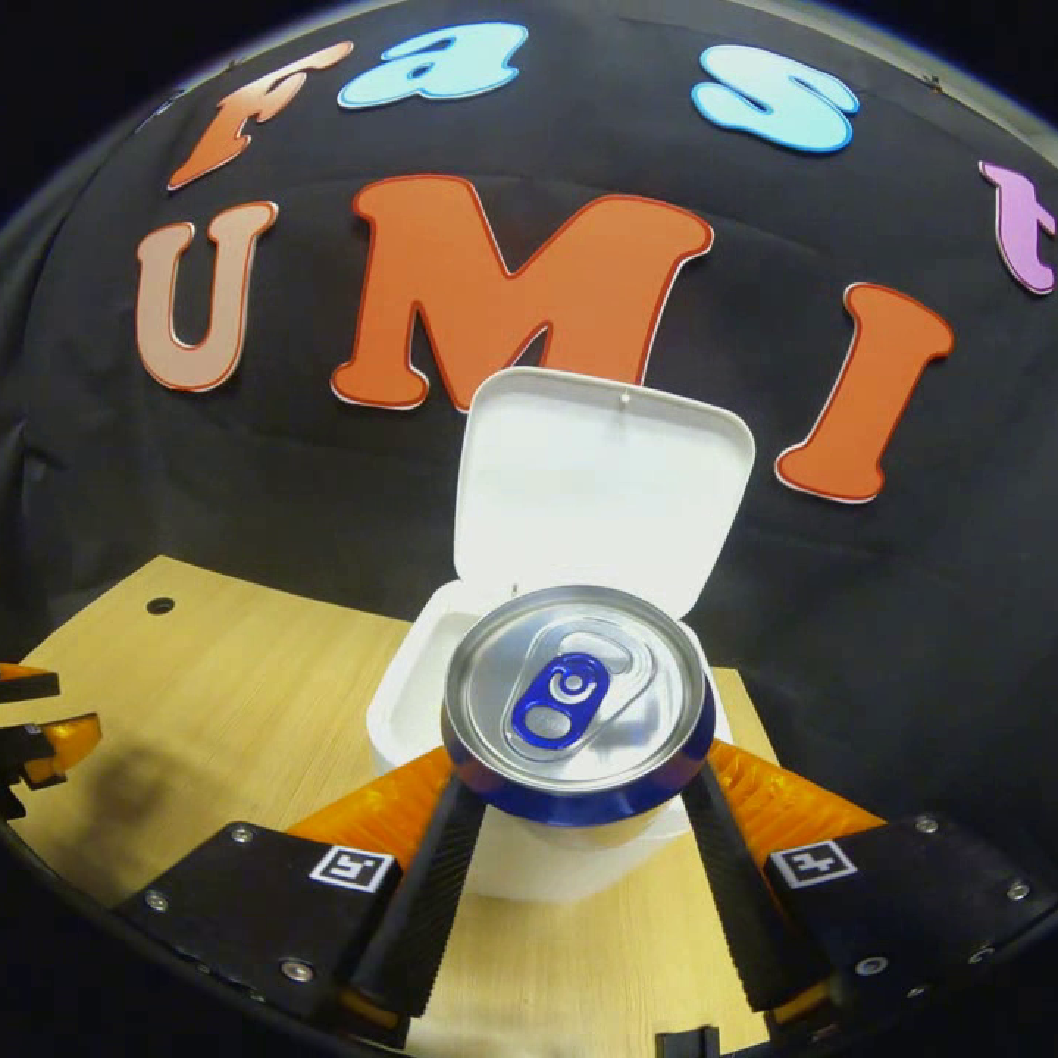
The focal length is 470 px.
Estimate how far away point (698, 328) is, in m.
0.391
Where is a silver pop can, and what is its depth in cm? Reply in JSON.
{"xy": [581, 700], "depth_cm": 8.6}
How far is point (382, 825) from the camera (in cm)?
8.0
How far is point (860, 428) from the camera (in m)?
0.439
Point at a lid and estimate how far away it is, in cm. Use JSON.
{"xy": [607, 465], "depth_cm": 29.6}
